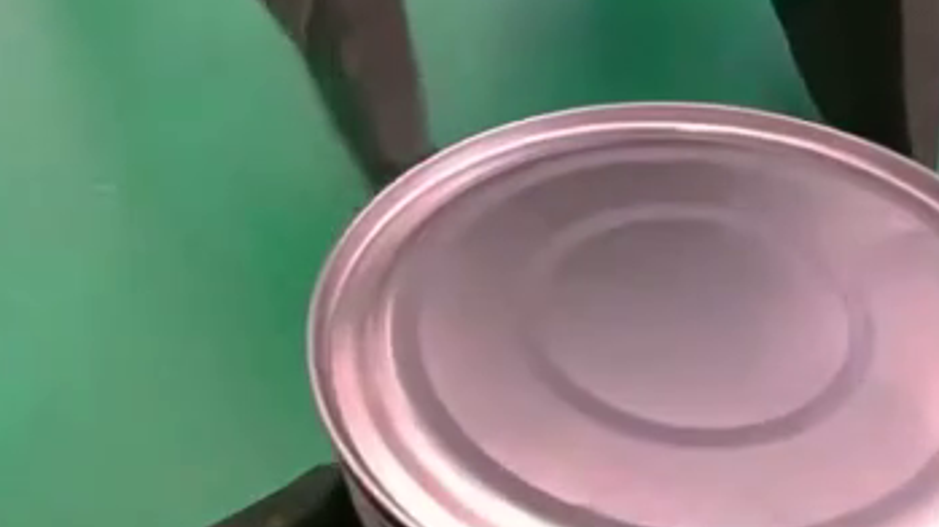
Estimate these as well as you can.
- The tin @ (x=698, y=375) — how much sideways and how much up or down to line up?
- 1 mm right, then 19 mm up
